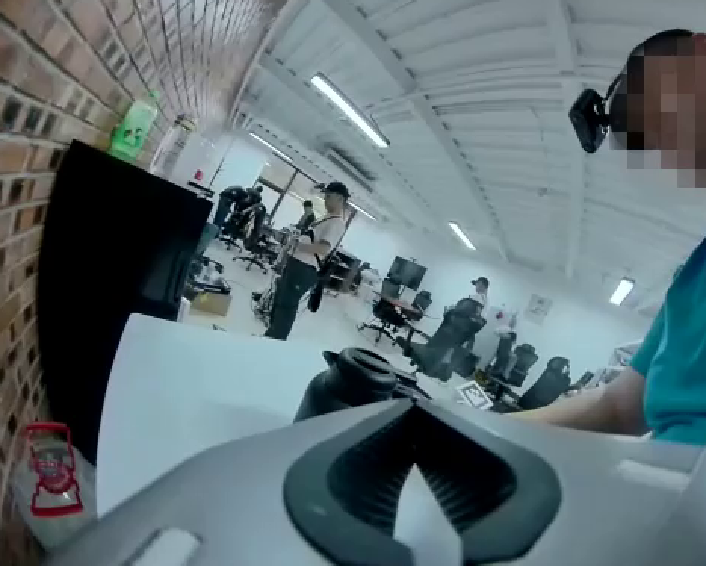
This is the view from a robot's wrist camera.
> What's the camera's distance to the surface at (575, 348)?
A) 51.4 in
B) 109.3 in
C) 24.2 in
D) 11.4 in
B
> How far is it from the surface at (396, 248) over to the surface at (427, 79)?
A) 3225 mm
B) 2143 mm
A
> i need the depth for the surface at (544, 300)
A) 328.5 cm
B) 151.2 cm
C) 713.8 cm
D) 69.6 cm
A
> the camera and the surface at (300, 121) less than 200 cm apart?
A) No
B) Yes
A
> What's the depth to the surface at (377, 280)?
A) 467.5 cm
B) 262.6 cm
A
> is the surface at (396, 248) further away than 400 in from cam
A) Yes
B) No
B
